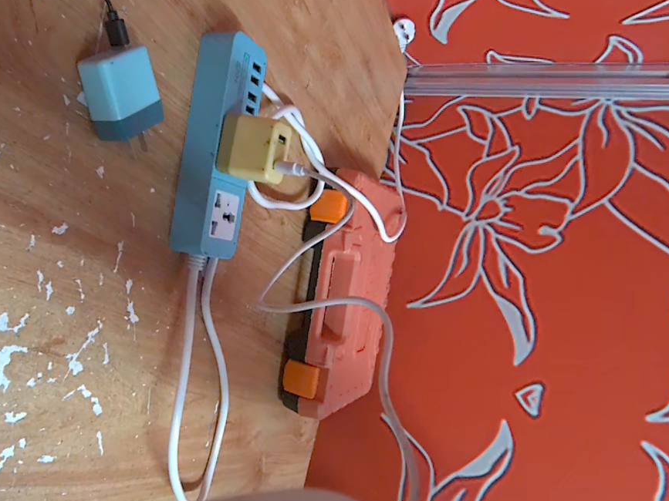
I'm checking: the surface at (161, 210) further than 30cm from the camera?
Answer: Yes.
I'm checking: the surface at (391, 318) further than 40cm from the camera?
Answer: Yes.
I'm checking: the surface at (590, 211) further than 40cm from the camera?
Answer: Yes.
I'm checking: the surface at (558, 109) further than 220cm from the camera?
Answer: No.
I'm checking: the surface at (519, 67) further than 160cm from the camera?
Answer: No.
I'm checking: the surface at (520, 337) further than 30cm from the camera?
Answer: Yes.
